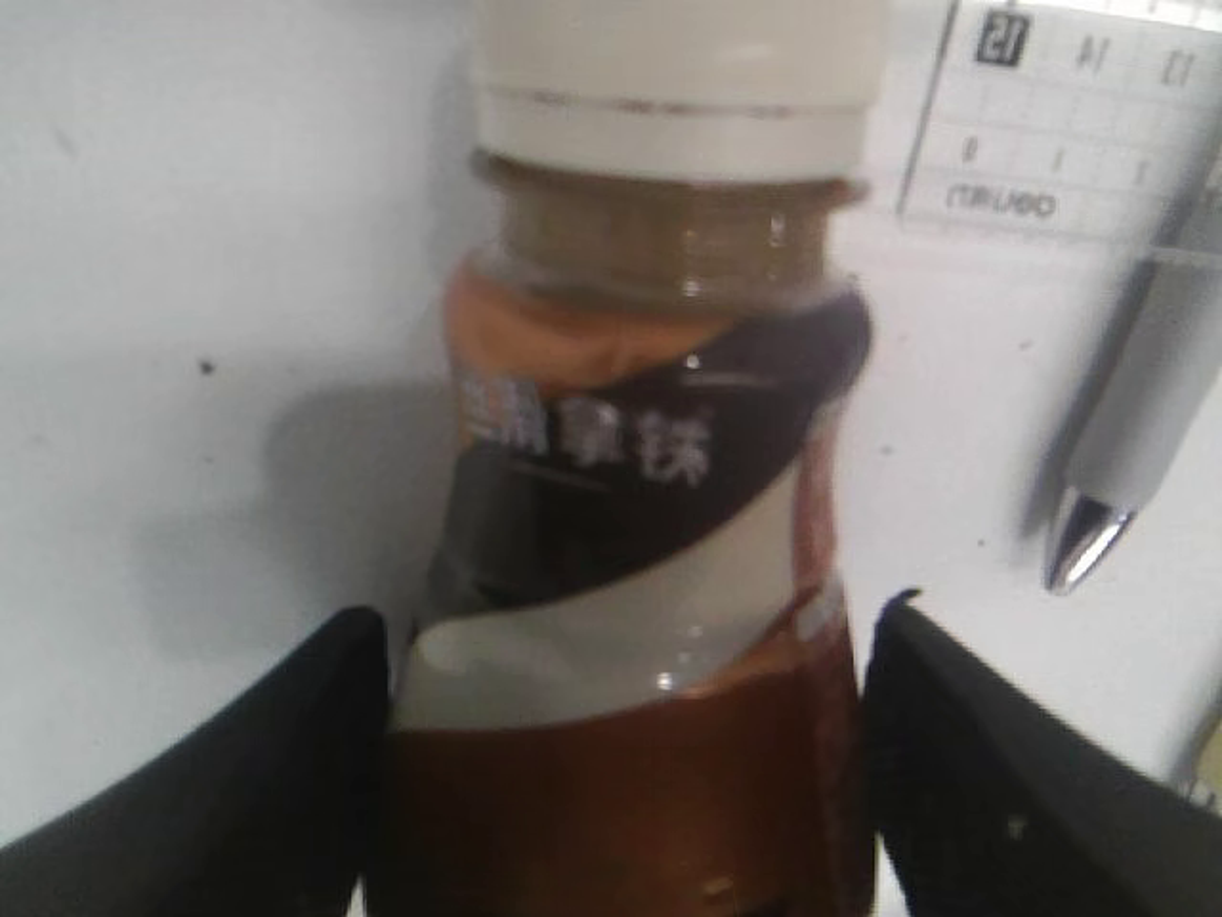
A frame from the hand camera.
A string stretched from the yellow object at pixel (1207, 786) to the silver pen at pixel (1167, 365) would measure 81 mm.
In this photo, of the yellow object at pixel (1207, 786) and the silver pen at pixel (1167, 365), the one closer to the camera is the silver pen.
